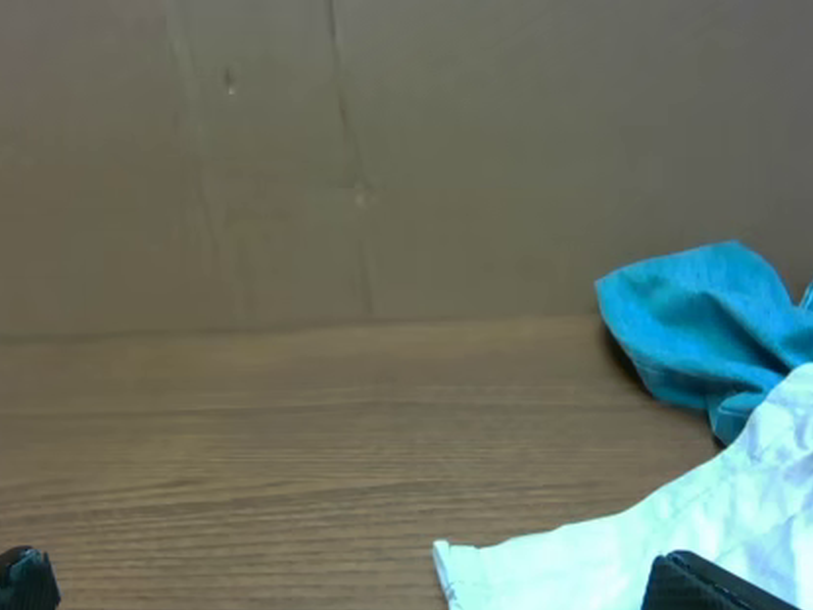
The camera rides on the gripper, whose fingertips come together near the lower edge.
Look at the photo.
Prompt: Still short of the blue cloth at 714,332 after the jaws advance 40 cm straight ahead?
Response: no

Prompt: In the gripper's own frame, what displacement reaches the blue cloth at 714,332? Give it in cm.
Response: right 25.4 cm / down 10.1 cm / forward 33.9 cm

